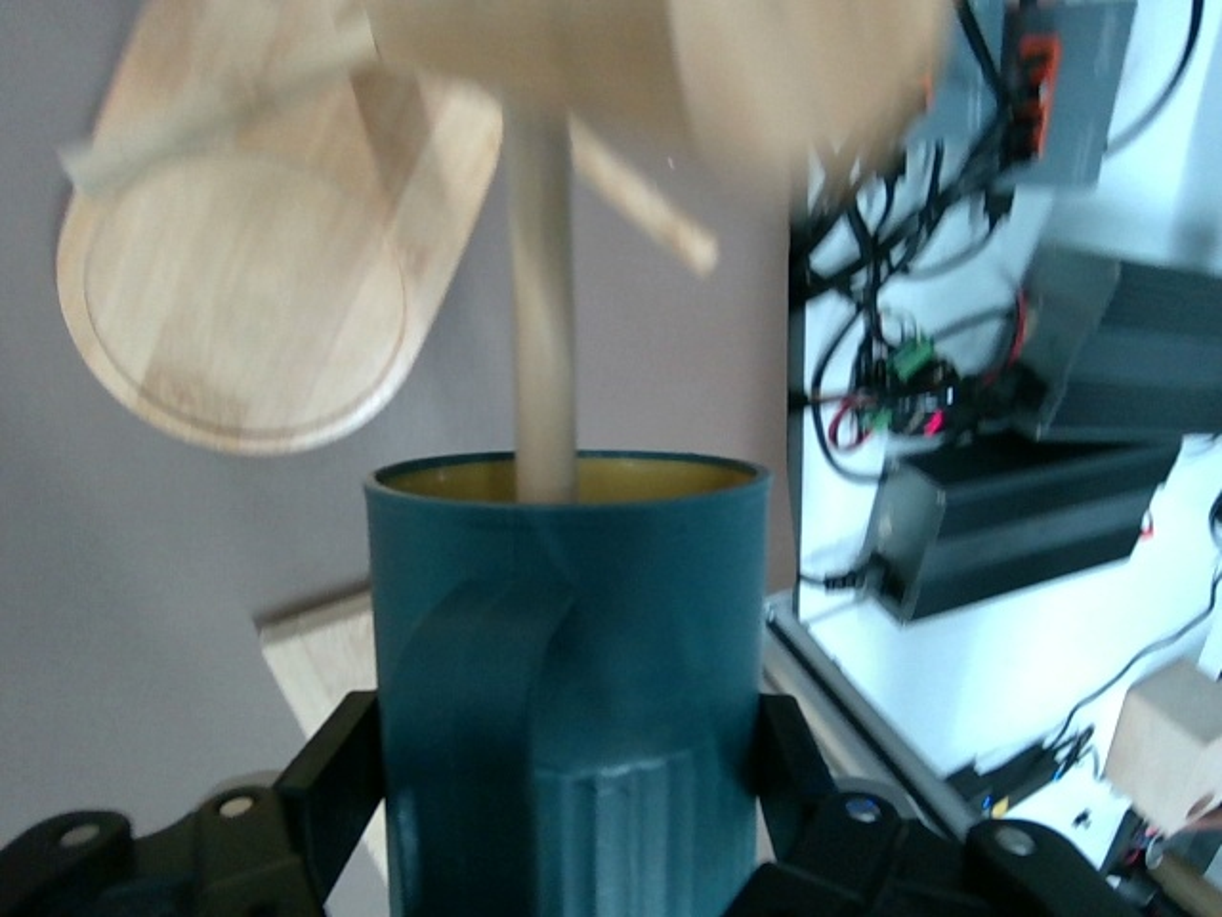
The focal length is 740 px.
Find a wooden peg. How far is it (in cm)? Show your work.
Pixel: (541, 308)
Edge pixels: (514, 306), (574, 304)
Size in the image = sqrt((574 - 514)^2 + (306 - 304)^2) = 60 px
True size: about 2.8 cm
Depth = focal length * true size / size in the image = 740 * 2.8 / 60 = 34.5 cm
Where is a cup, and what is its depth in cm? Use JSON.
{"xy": [569, 633], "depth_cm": 10.9}
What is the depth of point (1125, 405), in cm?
51.3
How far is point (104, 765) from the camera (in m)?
0.391
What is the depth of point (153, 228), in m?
0.279
